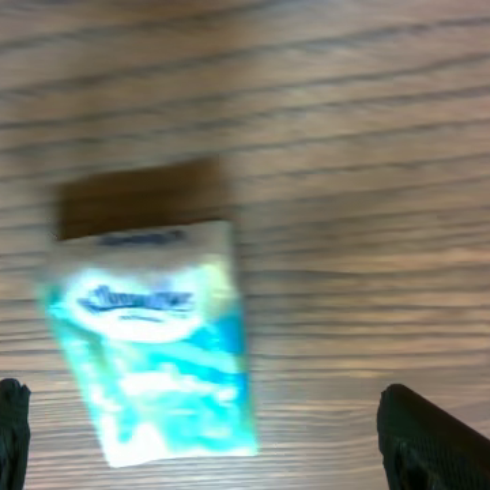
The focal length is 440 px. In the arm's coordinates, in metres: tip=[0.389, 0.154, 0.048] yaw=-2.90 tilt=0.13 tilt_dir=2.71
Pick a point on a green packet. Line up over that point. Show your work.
Green packet: pixel (139, 291)
Going straight down, the gripper lands at: (205, 327)
Gap right in the image ~ -0.017 m
Gap up in the image ~ 0.010 m
Image right, in the arm's axes = (cos(yaw), sin(yaw)) = (cos(-2.90), sin(-2.90)) = (-0.971, -0.239)
Image up, in the arm's axes = (-sin(yaw), cos(yaw)) = (0.239, -0.971)
Move = gap right * image right + gap up * image up = -0.017 * (-0.971, -0.239) + 0.010 * (0.239, -0.971) = (0.019, -0.006) m
Goal = tip + move = (0.389, 0.154) + (0.019, -0.006) = (0.408, 0.148) m
Length of the move = sqrt(0.019**2 + (-0.006)**2) = 0.01992 m
Lined up already (within 0.02 m)? 0.01992 < 0.02, so yes
